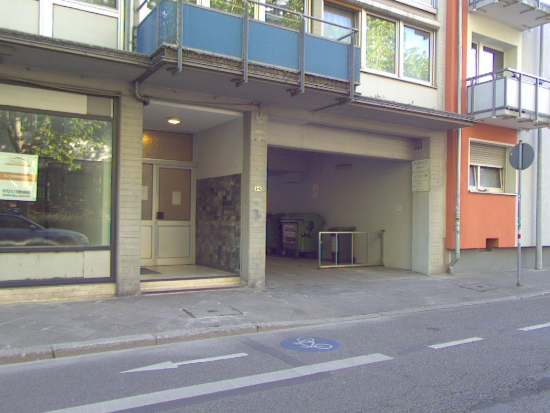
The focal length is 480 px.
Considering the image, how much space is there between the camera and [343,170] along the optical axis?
1519cm

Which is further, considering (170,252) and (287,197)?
(287,197)

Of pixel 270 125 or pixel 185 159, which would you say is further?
pixel 185 159

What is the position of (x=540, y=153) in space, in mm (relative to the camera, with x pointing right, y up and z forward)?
(7959, 1545, 14928)

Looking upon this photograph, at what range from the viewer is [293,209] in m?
15.9

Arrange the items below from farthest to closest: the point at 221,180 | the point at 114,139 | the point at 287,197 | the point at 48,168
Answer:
the point at 287,197 → the point at 48,168 → the point at 221,180 → the point at 114,139

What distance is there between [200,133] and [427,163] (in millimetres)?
5759

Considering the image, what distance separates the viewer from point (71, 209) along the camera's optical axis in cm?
1110

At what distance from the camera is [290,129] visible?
1070cm

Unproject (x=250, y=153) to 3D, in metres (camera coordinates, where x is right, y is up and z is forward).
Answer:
(-0.49, 1.00, 9.44)

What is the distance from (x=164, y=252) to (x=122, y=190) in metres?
3.29

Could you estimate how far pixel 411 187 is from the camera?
1276cm

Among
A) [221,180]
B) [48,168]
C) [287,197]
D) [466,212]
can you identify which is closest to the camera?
[221,180]

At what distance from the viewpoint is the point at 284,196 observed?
1785 centimetres

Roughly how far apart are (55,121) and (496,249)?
1195 centimetres

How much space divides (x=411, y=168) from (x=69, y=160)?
8.65m

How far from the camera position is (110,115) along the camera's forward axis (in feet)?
26.2

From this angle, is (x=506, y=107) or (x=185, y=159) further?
(x=506, y=107)

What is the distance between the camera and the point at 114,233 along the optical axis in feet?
26.3

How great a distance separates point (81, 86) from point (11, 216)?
1410cm

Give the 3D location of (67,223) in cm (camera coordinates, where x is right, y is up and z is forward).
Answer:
(-515, -40, 1158)

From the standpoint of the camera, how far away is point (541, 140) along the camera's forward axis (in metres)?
14.9

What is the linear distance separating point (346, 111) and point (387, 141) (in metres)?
2.10
